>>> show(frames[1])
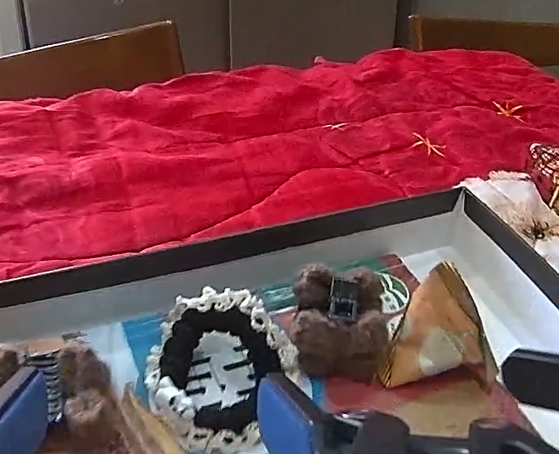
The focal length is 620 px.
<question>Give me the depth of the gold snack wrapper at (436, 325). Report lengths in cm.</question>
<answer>It's roughly 26.7 cm from the lens.</answer>
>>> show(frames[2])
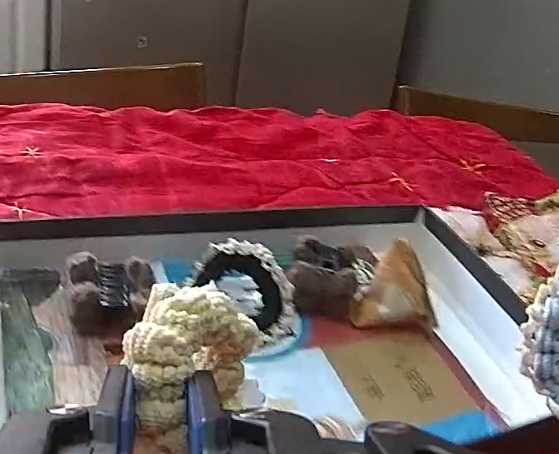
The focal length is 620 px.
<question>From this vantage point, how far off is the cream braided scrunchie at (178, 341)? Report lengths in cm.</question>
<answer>About 15.4 cm from the camera.</answer>
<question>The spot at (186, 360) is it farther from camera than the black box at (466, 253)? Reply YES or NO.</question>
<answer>NO</answer>
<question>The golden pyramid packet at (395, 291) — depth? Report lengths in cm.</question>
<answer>Close to 37.8 cm.</answer>
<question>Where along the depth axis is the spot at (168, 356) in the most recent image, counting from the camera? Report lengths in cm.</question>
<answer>Approximately 15.1 cm.</answer>
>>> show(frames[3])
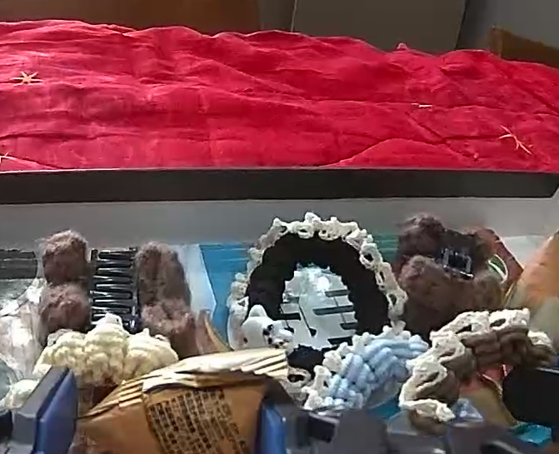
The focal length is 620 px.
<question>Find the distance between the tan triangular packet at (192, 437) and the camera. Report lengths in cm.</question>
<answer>Close to 13.6 cm.</answer>
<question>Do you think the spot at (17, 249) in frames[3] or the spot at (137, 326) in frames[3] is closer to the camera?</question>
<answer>The spot at (137, 326) in frames[3] is in front.</answer>
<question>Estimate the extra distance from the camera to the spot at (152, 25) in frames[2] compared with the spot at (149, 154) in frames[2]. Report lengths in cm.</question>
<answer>I'd say 84.0 cm.</answer>
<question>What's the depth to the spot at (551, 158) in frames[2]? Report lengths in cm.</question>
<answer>The camera is 81.0 cm from the spot at (551, 158) in frames[2].</answer>
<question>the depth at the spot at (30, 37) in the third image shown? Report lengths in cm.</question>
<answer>Approximately 41.4 cm.</answer>
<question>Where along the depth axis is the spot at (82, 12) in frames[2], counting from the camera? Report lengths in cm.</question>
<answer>I'd say 130.1 cm.</answer>
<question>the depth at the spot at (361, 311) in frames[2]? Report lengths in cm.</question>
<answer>Maybe 38.4 cm.</answer>
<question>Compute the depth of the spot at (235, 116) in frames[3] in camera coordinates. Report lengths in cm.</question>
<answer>Roughly 37.6 cm.</answer>
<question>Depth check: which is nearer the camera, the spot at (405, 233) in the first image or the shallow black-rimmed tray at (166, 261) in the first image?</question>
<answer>The closer one is the shallow black-rimmed tray at (166, 261) in the first image.</answer>
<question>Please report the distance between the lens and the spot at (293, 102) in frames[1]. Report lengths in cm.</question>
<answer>Around 51.3 cm.</answer>
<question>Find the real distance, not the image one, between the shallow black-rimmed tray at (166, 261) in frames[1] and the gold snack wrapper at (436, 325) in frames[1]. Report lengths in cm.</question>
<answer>I'd say 13.0 cm.</answer>
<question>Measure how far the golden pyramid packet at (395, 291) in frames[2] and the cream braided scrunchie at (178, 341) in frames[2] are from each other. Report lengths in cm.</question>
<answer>Approximately 24.4 cm.</answer>
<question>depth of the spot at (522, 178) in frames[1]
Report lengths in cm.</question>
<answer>Somewhere near 43.1 cm.</answer>
